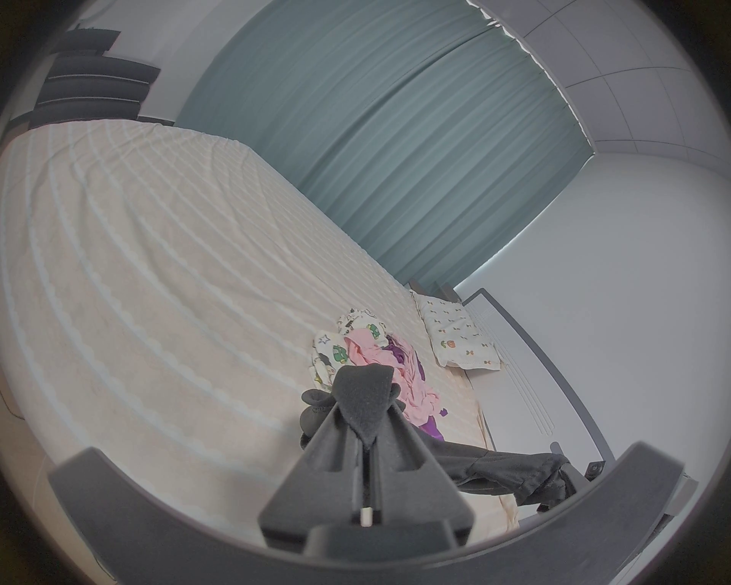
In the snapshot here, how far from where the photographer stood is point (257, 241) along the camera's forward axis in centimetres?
50.3

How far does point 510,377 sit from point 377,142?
1.78m

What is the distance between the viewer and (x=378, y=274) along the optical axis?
1.20 m

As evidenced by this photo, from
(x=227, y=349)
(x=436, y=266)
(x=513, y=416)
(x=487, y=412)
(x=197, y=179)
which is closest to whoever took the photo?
(x=227, y=349)

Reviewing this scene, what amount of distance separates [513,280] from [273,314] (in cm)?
157.1

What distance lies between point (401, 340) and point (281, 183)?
106.6 cm

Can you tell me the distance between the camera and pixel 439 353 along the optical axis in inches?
35.78

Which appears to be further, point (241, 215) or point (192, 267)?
point (241, 215)

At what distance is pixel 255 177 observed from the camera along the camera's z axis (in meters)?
0.80

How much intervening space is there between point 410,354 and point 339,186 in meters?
1.39

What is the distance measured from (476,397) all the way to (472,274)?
45.74 inches

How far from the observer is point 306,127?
1.25 metres

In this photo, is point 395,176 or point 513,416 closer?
point 513,416

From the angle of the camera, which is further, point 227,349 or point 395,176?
point 395,176

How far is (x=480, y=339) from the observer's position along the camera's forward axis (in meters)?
1.02

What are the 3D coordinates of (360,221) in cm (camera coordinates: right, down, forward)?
(-3.6, -58.9, 157.6)

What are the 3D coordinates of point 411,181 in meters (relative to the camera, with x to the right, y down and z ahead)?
(0.366, -0.872, 1.406)

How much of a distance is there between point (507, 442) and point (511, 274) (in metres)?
1.18

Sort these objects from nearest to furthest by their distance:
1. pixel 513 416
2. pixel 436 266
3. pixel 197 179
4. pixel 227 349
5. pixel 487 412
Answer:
pixel 227 349 < pixel 197 179 < pixel 513 416 < pixel 487 412 < pixel 436 266

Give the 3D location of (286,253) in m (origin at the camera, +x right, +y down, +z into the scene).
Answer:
(-0.240, -0.119, 0.580)

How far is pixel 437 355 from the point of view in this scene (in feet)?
2.96

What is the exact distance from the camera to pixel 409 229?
159.0cm

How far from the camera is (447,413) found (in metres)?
0.63
